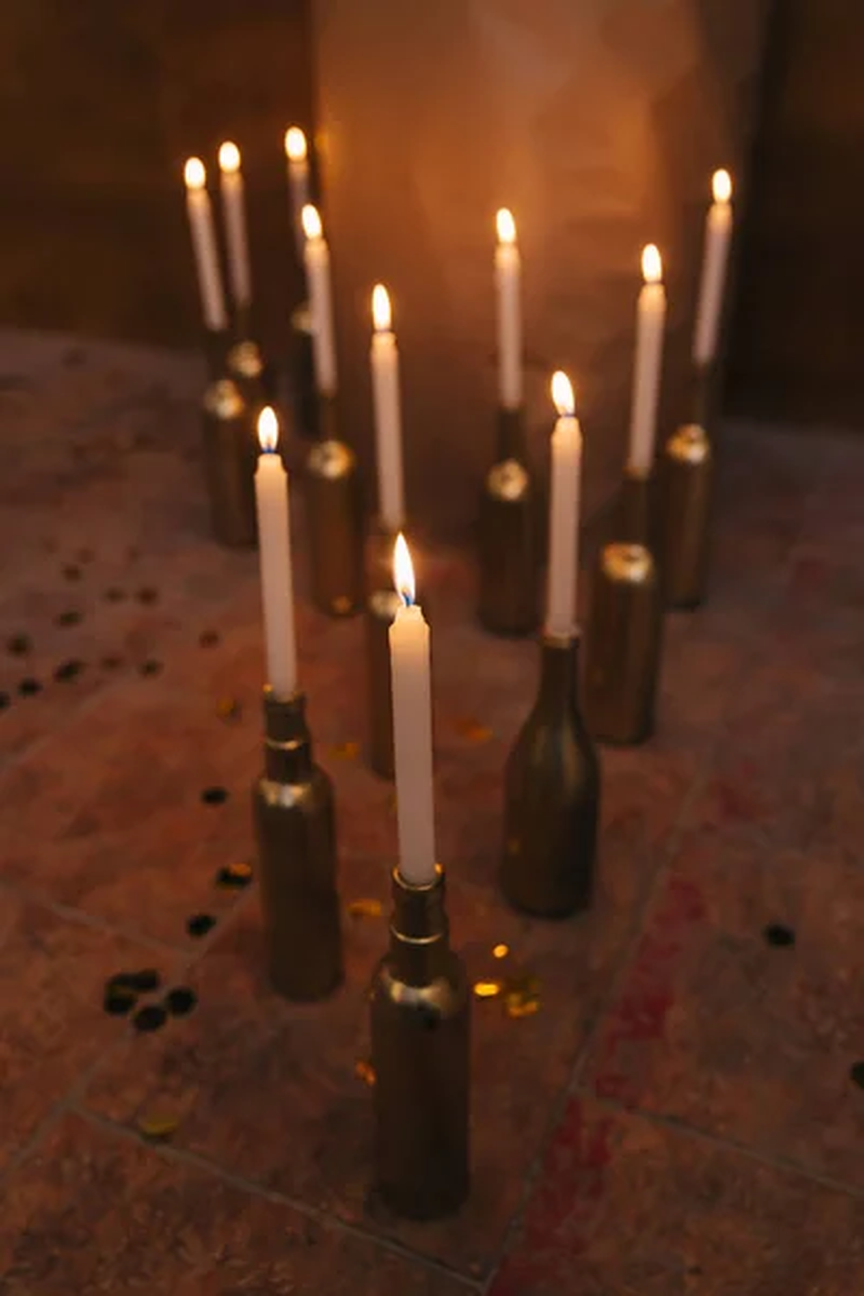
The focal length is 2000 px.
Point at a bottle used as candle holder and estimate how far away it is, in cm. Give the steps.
Pixel: (422, 1057)
Edges: (422, 1217), (439, 867)
Size in pixels = sqrt((439 - 422)**2 + (1217 - 867)**2) = 350 px
Physical size ~ 22.4 cm
Depth = focal length * physical size / size in pixels = 2000 * 22.4 / 350 = 128.0 cm
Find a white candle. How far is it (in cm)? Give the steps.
Pixel: (413, 726)
Edges: (400, 536), (417, 882)
Size in pixels = sqrt((417 - 400)**2 + (882 - 536)**2) = 346 px
Physical size ~ 20.8 cm
Depth = focal length * physical size / size in pixels = 2000 * 20.8 / 346 = 120.2 cm
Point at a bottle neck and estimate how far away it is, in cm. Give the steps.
Pixel: (286, 739)
Edges: (268, 687), (290, 783)
Size in pixels = sqrt((290 - 268)**2 + (783 - 687)**2) = 98 px
Physical size ~ 6.9 cm
Depth = focal length * physical size / size in pixels = 2000 * 6.9 / 98 = 140.8 cm
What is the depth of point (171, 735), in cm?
182.6
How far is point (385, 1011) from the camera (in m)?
1.267
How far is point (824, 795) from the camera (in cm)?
172.9
